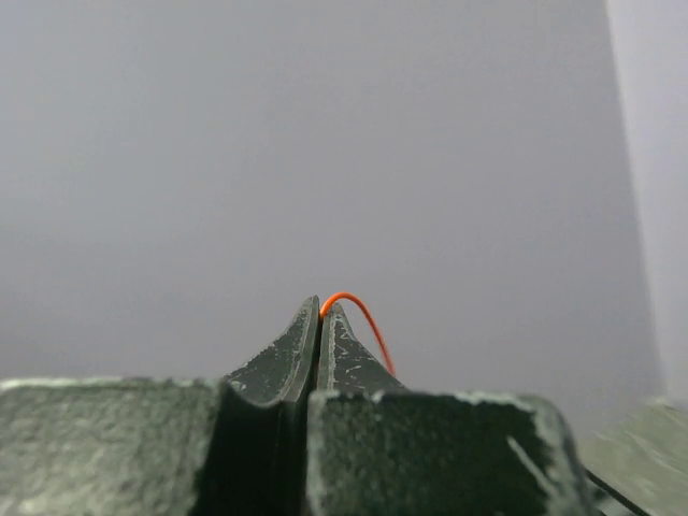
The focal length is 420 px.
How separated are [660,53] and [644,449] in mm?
747

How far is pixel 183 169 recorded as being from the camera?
59.3cm

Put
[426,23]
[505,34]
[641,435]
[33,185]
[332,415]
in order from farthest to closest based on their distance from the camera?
1. [641,435]
2. [505,34]
3. [426,23]
4. [33,185]
5. [332,415]

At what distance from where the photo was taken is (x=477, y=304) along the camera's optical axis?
779 millimetres

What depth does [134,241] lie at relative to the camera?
592mm

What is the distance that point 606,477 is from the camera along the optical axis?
79.3 centimetres

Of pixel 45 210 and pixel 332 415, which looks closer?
pixel 332 415

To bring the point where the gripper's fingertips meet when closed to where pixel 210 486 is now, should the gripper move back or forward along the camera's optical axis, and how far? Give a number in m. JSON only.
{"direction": "back", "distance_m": 0.115}

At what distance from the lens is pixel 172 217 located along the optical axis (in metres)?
0.601

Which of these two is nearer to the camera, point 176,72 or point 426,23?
point 176,72

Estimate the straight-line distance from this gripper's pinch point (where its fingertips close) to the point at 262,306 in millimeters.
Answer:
529

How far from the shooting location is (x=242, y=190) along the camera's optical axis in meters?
0.622

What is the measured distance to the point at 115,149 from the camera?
1.853 feet

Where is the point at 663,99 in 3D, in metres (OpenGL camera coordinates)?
(0.575, 0.288, -0.744)

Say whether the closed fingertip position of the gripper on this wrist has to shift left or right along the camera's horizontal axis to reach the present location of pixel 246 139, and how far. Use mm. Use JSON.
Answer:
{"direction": "left", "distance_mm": 133}

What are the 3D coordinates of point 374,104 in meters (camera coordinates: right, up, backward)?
(0.050, 0.244, -0.658)

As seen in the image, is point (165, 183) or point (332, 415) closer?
point (332, 415)

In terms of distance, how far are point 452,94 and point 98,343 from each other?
0.671 m

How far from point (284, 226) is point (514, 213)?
1.390 ft

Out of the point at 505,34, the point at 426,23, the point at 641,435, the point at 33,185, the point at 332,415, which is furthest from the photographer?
the point at 641,435

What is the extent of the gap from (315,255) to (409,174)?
0.670 ft

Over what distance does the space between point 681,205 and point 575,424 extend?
0.484 m

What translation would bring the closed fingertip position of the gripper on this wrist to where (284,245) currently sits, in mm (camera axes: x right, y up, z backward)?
(-85, 41, -507)

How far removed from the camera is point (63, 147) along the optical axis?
0.548 metres

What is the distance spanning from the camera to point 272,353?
0.096 m

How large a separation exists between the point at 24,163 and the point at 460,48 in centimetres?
66.3

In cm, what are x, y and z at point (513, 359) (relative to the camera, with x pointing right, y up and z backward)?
(33.5, -19.4, -82.1)
